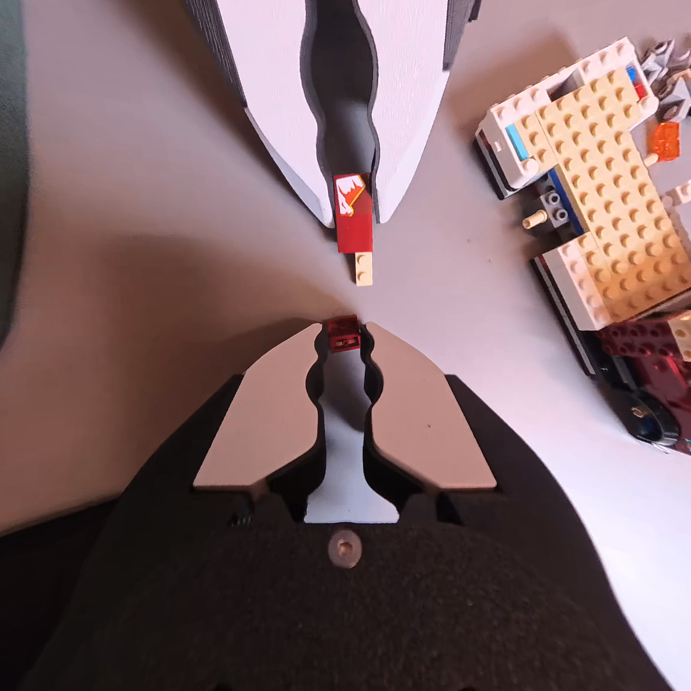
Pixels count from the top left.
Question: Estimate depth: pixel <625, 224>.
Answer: Roughly 4.9 inches.

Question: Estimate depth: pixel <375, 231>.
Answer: Roughly 5.8 inches.

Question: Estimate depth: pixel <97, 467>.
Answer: Roughly 6.0 inches.

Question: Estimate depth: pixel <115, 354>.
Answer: Roughly 6.0 inches.

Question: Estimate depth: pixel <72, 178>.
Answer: Roughly 5.8 inches.

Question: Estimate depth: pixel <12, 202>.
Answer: Roughly 5.7 inches.

